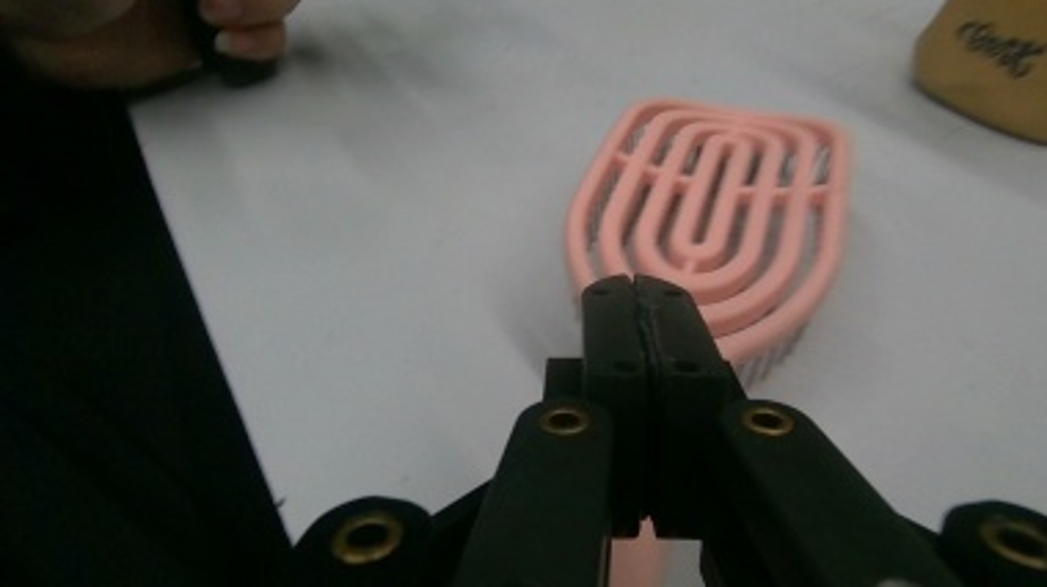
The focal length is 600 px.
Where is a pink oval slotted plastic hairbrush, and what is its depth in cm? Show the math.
Pixel: (706, 210)
Edge pixels: (601, 149), (832, 277)
Size in pixels = √((832 − 601)² + (277 − 149)²) = 264 px
Actual size ≈ 8.2 cm
Depth = focal length × actual size ÷ size in pixels = 600 × 8.2 ÷ 264 = 18.6 cm
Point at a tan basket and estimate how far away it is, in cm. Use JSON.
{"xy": [1037, 56], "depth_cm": 22.1}
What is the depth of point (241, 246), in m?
0.208
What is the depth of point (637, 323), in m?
0.097
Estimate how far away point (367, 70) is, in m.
0.294
